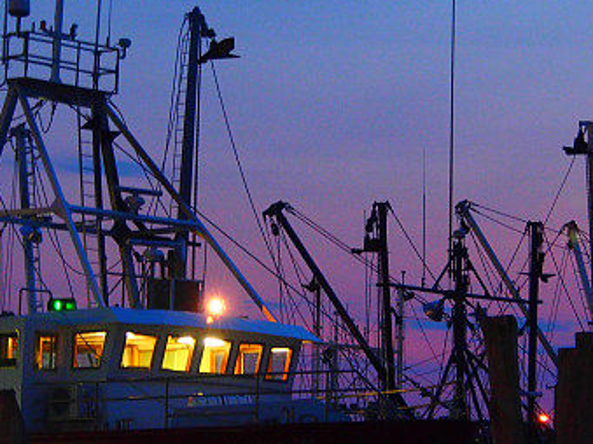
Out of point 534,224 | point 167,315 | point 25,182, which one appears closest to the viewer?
point 167,315

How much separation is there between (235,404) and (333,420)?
1847 millimetres

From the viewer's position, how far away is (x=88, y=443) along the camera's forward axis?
2716 centimetres

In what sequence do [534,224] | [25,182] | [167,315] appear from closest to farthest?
[167,315]
[25,182]
[534,224]

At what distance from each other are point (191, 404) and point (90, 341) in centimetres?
204

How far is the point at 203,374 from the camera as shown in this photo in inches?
1134

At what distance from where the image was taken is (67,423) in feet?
93.4

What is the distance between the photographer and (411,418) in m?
25.9

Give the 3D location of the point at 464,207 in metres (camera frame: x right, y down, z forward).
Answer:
(4.56, -0.41, 45.45)

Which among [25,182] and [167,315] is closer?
[167,315]

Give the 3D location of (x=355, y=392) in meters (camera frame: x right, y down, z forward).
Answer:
(0.93, 2.68, 26.25)

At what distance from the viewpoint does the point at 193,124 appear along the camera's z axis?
36.0 meters

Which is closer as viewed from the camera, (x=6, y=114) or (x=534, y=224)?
(x=6, y=114)

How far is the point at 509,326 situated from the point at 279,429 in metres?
13.8

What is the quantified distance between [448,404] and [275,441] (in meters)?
2.74

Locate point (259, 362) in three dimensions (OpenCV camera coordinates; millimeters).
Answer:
(-643, 2474, 29506)

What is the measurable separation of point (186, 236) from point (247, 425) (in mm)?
8140

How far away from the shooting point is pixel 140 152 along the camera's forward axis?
32.6 m

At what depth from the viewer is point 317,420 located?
2828cm

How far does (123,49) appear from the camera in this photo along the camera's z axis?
33.8 m

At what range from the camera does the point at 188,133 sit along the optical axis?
35993 millimetres

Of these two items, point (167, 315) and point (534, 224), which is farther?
point (534, 224)

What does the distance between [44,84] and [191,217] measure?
3.82m
